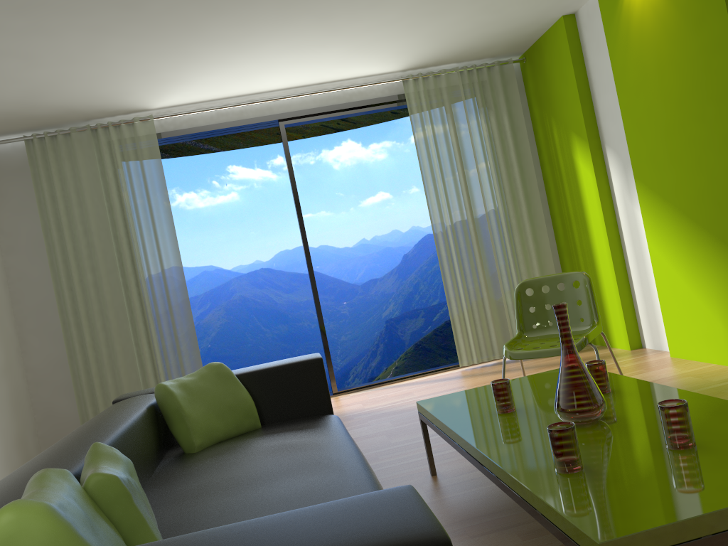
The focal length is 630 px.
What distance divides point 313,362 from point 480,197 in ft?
9.68

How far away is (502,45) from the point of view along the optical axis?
529 cm

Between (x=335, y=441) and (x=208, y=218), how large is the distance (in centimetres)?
937

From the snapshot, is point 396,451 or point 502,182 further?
point 502,182

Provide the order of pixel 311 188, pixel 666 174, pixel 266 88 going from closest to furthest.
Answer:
pixel 666 174 < pixel 266 88 < pixel 311 188

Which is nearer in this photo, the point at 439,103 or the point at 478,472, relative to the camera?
the point at 478,472

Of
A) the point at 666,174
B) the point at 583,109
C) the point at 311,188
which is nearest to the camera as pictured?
the point at 666,174

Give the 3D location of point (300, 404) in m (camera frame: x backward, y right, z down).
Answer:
(-3.07, -0.31, 0.64)

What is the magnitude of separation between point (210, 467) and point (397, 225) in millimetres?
9534

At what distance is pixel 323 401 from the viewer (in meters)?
3.08

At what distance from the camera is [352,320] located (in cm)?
1168

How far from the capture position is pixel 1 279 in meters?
5.00

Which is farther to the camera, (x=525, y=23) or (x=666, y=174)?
(x=525, y=23)

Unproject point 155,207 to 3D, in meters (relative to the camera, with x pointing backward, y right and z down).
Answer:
(-5.13, -1.70, -0.53)

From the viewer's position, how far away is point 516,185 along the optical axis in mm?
5584

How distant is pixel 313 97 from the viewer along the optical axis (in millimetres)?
5477

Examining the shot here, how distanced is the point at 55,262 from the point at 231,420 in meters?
3.03

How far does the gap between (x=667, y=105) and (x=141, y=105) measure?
12.5 ft

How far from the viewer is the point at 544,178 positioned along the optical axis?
5.71m

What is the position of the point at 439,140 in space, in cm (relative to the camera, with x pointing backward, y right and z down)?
(-550, 66, -116)

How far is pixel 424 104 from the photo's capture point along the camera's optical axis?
5.47 metres

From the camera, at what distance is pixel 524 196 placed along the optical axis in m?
5.55

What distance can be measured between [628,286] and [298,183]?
304 inches
